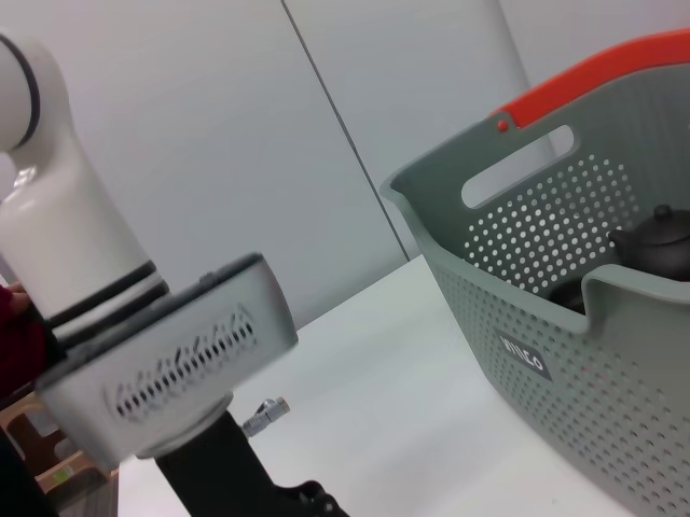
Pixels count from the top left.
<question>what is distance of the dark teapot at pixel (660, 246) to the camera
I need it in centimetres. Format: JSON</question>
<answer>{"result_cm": 52.2}</answer>
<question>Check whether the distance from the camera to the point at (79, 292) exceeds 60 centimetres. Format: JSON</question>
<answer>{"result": false}</answer>
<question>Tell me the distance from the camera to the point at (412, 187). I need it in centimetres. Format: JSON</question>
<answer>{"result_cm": 50.9}</answer>
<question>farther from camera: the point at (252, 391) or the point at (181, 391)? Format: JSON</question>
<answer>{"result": "point at (252, 391)"}</answer>
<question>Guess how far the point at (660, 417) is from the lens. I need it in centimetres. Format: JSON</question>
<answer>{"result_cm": 28.1}</answer>
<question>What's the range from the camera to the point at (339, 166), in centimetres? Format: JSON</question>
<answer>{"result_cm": 80.3}</answer>
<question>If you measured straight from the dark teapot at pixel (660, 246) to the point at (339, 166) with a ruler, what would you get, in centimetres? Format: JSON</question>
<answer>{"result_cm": 39.7}</answer>
